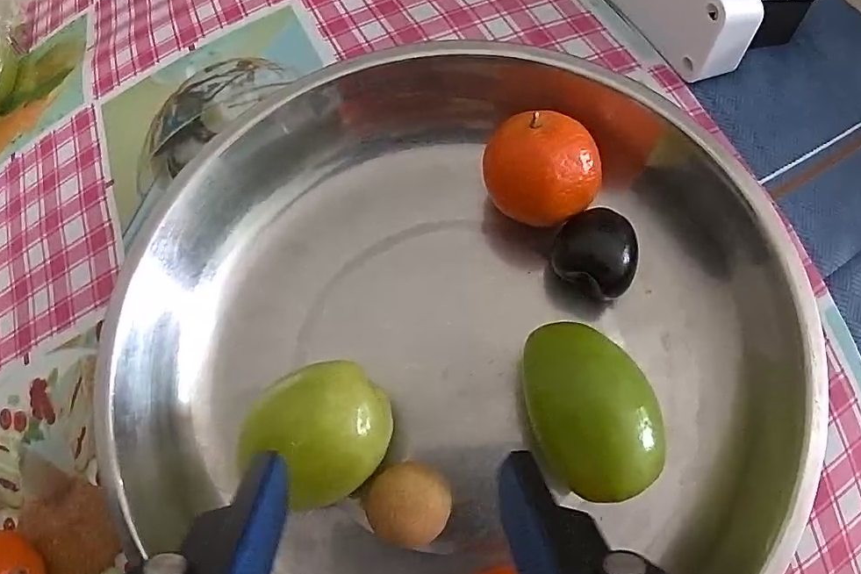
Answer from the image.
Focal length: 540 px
- Compared with 1 cm, is the small tan fruit at (408, 498) wider? Return JSON.
- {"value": true}
- As the camera sees it, how much left or right, up or down, and forward or back does the small tan fruit at (408, 498) need to travel to get to the round metal plate at (340, 225)? [centimeters] Count left and down and forward as positive. Return JSON.
- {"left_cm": 2.4, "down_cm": -8.8, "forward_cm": 5.0}
